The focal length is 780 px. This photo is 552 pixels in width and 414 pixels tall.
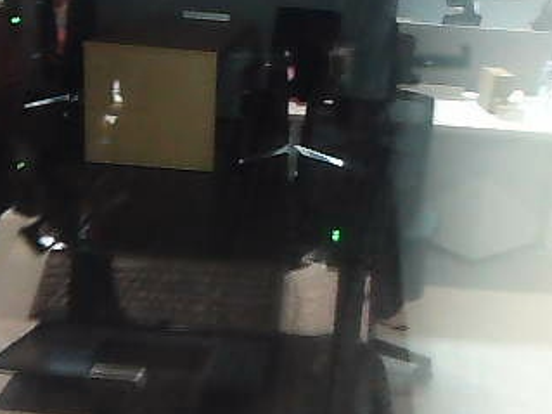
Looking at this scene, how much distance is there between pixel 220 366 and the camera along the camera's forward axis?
48.94 inches

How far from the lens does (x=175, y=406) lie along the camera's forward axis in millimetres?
1169

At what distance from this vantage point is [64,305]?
1.428 metres

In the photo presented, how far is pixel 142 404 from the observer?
1.153m

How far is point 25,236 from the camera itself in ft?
4.931

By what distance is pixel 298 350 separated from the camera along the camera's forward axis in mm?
1337
